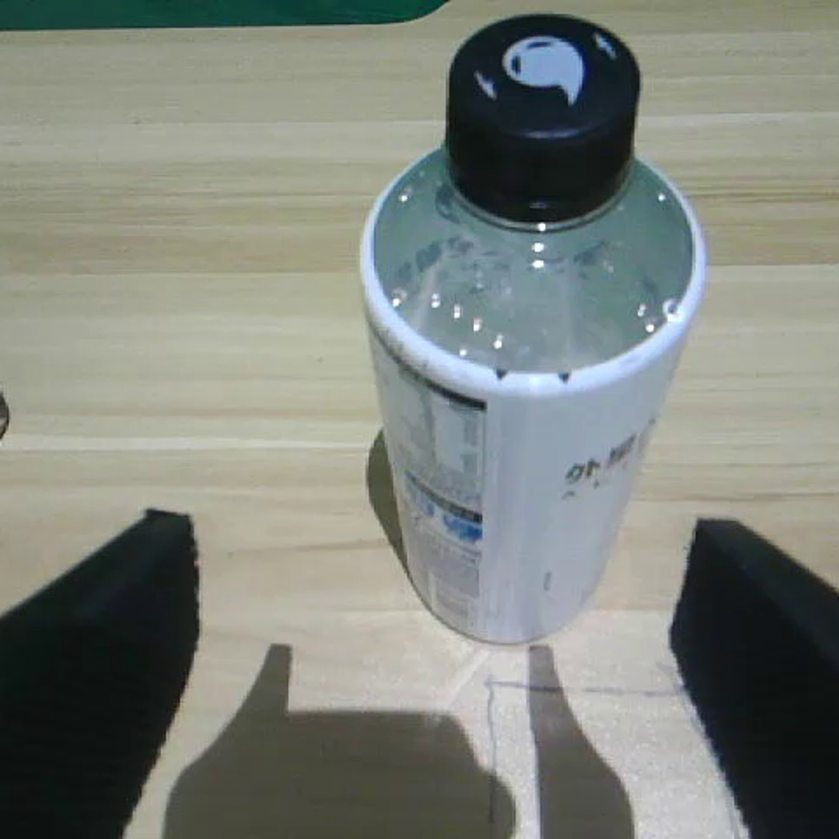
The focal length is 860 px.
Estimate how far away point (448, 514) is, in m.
0.195
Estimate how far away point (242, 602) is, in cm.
28.0
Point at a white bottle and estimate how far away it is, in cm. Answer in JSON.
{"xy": [530, 376], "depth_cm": 14.4}
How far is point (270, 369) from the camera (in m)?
0.329
